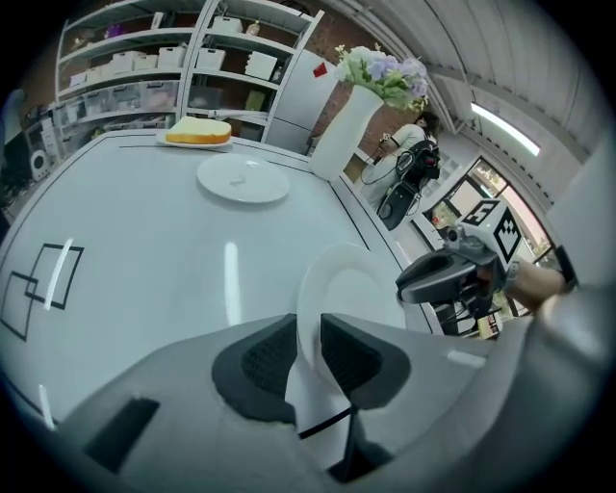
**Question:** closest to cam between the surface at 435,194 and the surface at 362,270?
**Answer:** The surface at 362,270.

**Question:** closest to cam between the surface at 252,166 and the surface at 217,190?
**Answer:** The surface at 217,190.

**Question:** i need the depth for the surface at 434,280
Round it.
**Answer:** 13 cm.

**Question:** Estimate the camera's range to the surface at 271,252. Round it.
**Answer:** 16 cm.

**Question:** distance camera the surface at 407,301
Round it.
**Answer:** 15 cm.

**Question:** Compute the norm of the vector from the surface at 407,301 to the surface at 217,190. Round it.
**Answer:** 29 cm.

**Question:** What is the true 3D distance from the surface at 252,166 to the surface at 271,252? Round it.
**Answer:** 20 cm.

